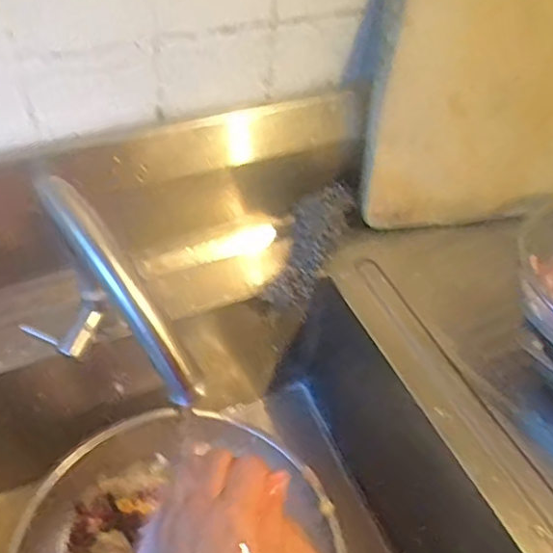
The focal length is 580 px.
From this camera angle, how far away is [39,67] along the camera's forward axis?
466 mm

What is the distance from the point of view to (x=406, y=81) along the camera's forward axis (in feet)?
1.910

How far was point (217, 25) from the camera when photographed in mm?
511

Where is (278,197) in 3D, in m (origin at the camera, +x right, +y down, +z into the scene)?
(0.003, -0.090, 0.656)

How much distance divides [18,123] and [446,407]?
1.487 feet

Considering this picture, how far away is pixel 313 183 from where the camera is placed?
641 millimetres

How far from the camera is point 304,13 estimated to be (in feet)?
1.758

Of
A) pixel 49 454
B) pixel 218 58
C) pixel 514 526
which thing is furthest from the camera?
pixel 49 454

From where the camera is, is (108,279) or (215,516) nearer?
(108,279)

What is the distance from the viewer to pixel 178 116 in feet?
1.829

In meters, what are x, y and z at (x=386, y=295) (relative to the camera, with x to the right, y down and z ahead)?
(0.116, 0.020, 0.612)

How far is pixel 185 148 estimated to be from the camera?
0.653m

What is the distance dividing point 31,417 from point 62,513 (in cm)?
17.1

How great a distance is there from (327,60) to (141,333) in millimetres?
425

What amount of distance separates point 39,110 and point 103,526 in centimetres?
42.4

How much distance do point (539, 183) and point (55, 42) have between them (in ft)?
2.064

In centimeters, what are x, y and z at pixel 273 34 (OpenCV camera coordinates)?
(-0.3, -22.5, 54.1)

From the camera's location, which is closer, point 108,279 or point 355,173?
point 108,279

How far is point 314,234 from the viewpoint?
23.23 inches

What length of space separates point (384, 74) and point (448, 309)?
248 mm

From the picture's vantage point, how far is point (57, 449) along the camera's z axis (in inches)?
28.49

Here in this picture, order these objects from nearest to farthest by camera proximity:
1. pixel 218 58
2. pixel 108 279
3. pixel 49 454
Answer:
pixel 108 279 < pixel 218 58 < pixel 49 454
